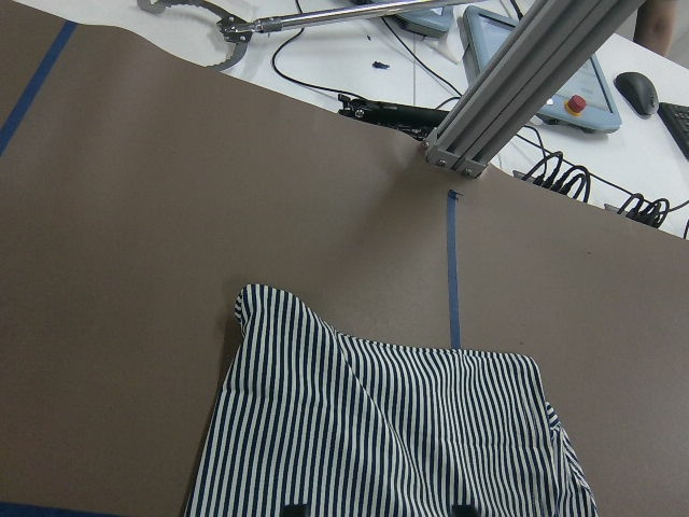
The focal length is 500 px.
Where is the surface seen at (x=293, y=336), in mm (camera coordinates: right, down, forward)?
(-40, 58, 384)

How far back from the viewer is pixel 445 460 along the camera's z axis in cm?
39.4

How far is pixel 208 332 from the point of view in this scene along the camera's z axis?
14.74 inches

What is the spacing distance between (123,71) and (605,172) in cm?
78.5

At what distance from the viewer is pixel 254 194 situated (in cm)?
44.6

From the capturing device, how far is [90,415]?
32.0 cm

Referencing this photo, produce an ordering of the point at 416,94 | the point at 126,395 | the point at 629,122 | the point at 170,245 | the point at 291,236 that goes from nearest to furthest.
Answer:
the point at 126,395
the point at 170,245
the point at 291,236
the point at 416,94
the point at 629,122

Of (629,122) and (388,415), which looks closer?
(388,415)

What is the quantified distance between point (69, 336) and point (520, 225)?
451mm

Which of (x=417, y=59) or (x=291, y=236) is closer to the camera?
(x=291, y=236)

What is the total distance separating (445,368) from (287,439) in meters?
0.15

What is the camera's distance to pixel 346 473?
359 mm

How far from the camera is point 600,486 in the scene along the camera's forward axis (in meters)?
0.44

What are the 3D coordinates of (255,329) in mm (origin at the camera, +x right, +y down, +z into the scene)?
(-67, 51, 374)

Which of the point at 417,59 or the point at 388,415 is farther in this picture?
the point at 417,59

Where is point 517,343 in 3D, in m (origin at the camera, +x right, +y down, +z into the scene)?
(0.165, 0.078, 0.480)

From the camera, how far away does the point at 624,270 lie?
23.38 inches

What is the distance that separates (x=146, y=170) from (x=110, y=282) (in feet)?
0.35

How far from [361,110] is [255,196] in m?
0.24

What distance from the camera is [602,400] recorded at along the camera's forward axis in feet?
1.60

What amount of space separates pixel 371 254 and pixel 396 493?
7.96 inches

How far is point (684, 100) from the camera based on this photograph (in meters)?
1.15

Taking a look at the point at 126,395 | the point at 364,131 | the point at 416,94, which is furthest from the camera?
the point at 416,94
